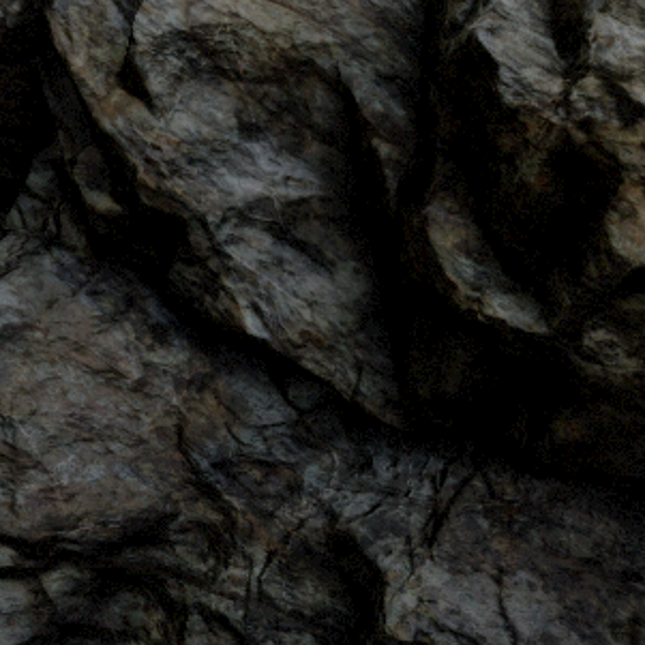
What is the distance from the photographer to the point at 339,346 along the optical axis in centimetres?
513

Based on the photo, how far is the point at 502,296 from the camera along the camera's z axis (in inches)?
166

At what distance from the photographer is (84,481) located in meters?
4.87

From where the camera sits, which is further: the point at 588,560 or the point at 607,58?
the point at 588,560

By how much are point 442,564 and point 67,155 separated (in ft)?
14.2

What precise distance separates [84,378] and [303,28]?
10.5ft

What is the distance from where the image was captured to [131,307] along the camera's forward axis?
217 inches

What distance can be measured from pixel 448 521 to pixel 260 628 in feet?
4.74

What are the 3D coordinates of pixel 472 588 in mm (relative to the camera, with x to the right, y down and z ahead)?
(982, 1720, 4472)

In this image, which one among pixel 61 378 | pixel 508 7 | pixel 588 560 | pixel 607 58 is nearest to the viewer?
pixel 607 58

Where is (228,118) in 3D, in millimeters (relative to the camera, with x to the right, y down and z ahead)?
(-735, -1610, 5396)

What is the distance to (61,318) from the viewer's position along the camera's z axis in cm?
527

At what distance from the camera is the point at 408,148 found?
205 inches

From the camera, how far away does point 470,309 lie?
4.21 metres

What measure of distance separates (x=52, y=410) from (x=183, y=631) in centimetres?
177

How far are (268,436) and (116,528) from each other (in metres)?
1.20

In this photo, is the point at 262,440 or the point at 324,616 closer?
the point at 324,616

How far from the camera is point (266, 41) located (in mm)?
5415

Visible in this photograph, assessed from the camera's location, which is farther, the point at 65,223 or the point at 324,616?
the point at 65,223

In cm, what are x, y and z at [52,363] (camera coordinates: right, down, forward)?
(-195, 29, 510)

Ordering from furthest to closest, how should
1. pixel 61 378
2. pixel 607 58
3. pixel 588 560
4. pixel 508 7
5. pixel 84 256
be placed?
pixel 84 256, pixel 61 378, pixel 588 560, pixel 508 7, pixel 607 58

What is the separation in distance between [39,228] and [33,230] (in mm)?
63

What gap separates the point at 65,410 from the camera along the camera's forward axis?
501 cm
